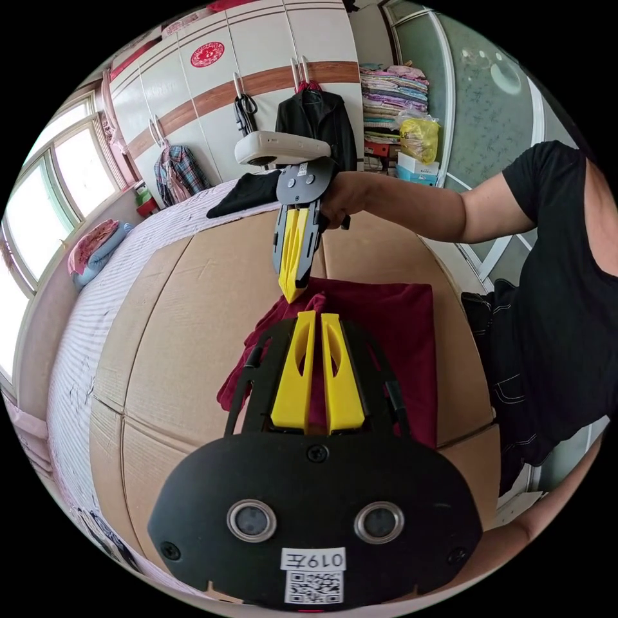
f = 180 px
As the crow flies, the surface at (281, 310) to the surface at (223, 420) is two hundred fifty-one millimetres.
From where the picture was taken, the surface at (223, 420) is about two hundred ninety-six millimetres away.
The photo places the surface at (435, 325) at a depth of three hundred forty millimetres.
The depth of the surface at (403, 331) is three hundred one millimetres.
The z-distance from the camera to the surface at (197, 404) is three hundred sixteen millimetres.
